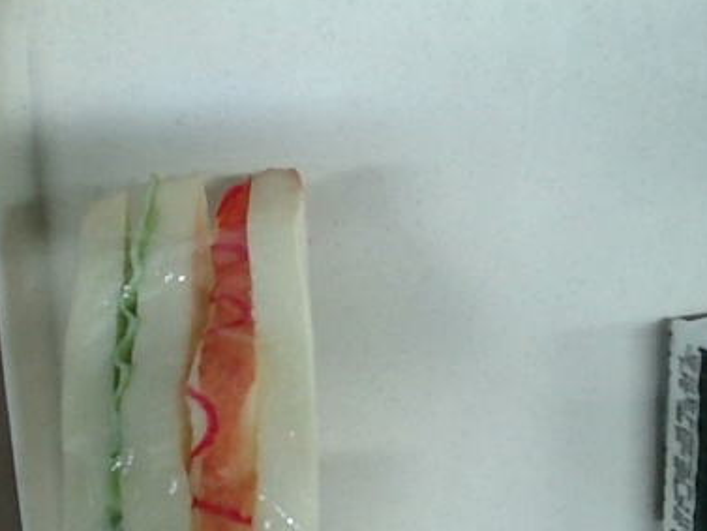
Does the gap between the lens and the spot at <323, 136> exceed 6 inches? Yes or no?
Yes
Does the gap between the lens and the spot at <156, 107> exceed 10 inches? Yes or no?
No
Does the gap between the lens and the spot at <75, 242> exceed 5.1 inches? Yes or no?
Yes
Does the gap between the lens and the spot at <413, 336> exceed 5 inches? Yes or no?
Yes
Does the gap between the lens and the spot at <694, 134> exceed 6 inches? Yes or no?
Yes
